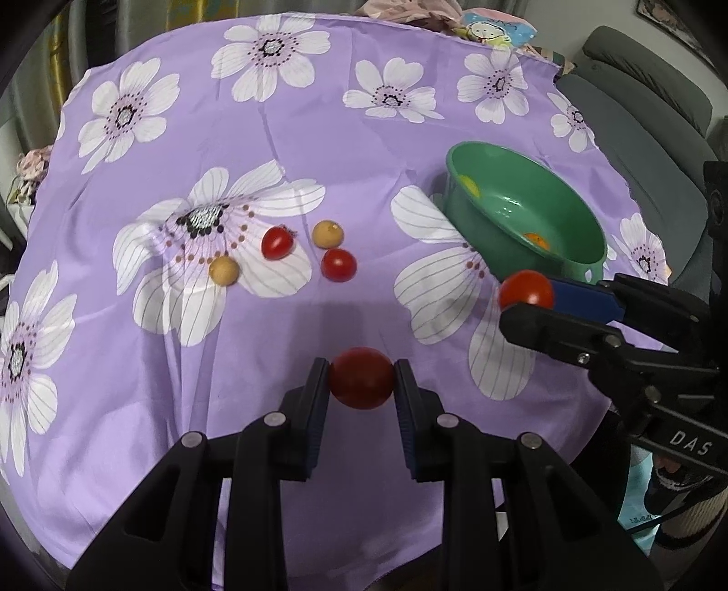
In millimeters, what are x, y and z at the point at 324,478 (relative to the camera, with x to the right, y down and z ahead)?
(-26, 113, 147)

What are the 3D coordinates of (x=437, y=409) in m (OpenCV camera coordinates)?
(0.024, 0.037, 0.084)

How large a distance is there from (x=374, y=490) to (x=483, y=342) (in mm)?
139

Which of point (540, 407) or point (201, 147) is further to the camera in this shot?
point (201, 147)

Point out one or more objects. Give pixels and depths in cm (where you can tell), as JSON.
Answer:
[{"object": "green bowl", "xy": [569, 214], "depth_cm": 28.3}, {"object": "purple flowered cloth", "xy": [228, 137], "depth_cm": 35.0}, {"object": "dark red tomato", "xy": [362, 378], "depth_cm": 10.6}, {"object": "grey sofa", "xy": [646, 91]}]

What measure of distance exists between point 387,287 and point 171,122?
0.518 meters

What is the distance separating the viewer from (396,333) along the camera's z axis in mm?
216

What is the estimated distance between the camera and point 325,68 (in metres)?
0.434

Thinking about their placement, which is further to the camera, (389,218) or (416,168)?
(416,168)

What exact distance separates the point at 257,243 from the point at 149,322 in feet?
0.399

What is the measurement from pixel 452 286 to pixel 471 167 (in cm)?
17.8

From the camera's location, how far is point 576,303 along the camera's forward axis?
108mm

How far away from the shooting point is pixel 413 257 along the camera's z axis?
24.9 centimetres

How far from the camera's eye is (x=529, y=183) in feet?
1.020

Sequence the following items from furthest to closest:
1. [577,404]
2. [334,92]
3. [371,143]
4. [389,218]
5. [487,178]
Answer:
1. [334,92]
2. [371,143]
3. [487,178]
4. [389,218]
5. [577,404]

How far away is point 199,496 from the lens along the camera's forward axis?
0.046 m

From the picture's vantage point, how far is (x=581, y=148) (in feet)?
1.678

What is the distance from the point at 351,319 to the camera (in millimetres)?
218
